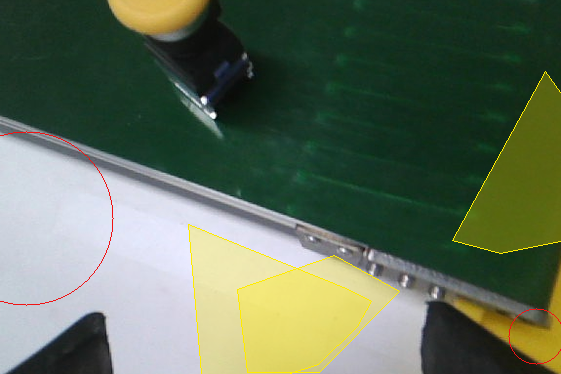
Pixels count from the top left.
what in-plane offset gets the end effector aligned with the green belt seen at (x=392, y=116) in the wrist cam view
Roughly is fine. 2 inches to the right and 1 inch up
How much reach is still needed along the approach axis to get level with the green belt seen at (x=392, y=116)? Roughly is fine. 5 inches
